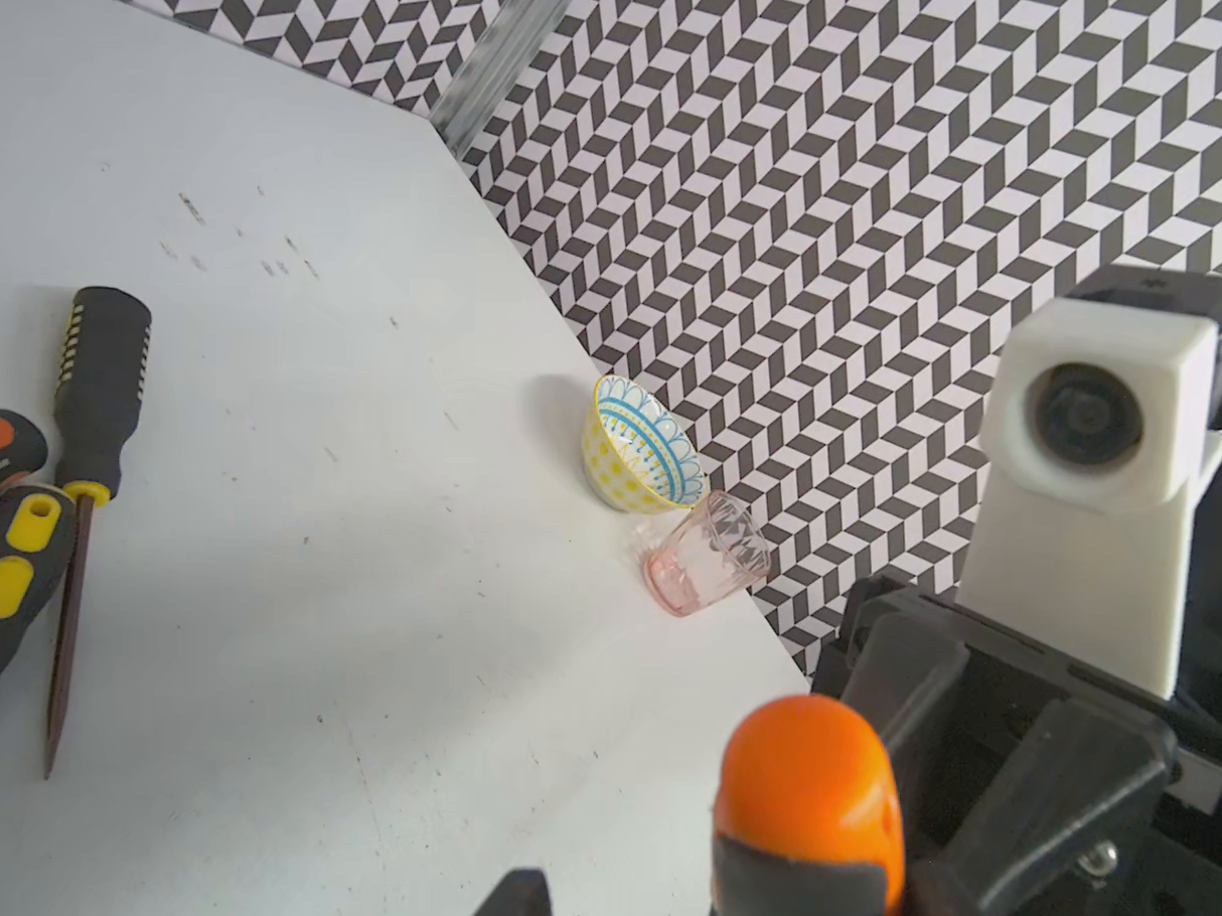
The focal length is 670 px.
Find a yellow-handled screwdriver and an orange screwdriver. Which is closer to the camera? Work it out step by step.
Yellow-handled screwdriver: pixel (8, 566), depth ≈ 21.8 cm
Orange screwdriver: pixel (807, 847), depth ≈ 7.5 cm
Comparison: 7.5 < 21.8
Closer: orange screwdriver
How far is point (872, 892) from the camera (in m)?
0.076
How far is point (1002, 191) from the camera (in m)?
0.577
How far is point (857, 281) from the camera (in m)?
0.634
